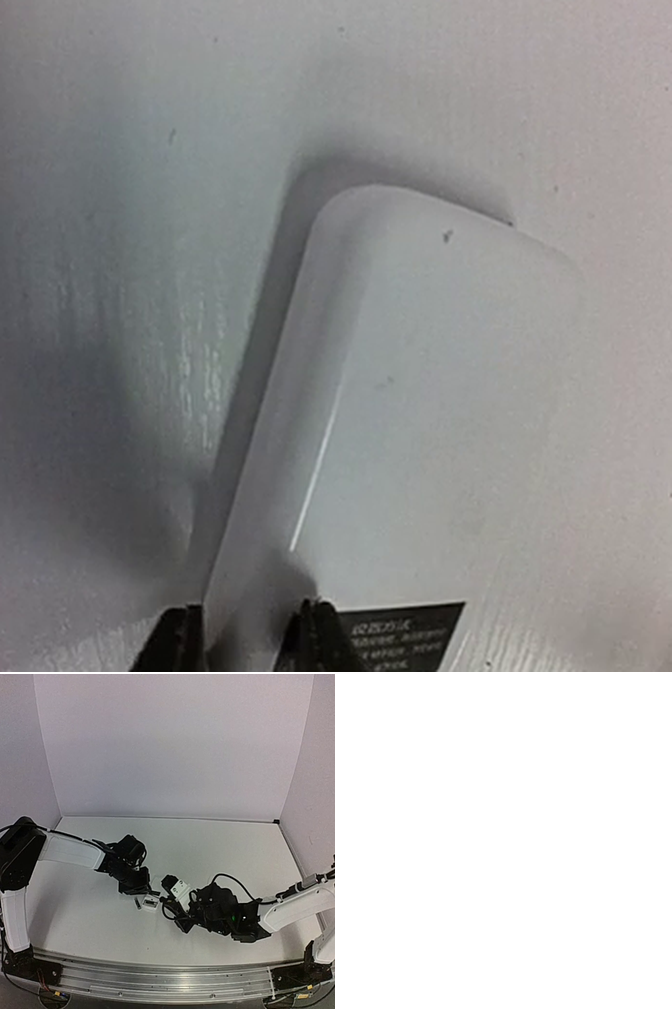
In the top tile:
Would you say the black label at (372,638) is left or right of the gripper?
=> I'm going with right.
